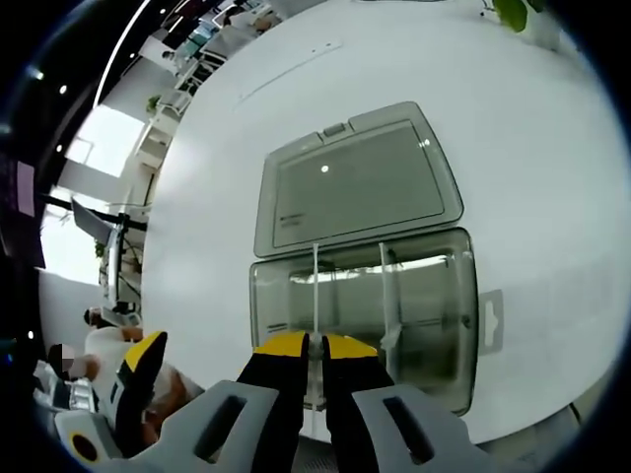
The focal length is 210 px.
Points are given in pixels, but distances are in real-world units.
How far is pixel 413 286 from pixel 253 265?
130mm

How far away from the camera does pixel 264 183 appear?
0.203 meters

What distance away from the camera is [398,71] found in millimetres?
183

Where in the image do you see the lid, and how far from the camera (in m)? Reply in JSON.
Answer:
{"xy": [355, 178], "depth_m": 0.157}

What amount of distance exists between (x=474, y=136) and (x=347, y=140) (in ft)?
0.404

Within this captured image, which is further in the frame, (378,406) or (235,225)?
(235,225)

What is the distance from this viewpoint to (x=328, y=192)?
0.167 m

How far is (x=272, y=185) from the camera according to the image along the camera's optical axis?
0.200 meters

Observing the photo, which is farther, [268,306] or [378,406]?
[268,306]

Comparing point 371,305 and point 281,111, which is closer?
point 371,305

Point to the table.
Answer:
[551,197]

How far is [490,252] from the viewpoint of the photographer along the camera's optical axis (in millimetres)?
116

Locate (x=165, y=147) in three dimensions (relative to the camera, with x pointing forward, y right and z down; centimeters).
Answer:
(315.6, -312.1, -194.4)

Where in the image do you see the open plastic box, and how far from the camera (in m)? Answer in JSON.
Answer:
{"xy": [433, 315], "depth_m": 0.130}

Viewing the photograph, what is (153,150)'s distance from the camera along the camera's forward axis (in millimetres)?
2930

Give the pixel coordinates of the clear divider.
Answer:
(315, 297)

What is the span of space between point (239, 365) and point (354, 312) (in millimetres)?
170

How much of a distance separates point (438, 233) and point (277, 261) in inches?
4.91

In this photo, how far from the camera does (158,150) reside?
303.3cm

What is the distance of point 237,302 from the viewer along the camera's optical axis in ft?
0.771

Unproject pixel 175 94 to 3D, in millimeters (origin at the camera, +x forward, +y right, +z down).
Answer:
(2007, -2111, -2220)
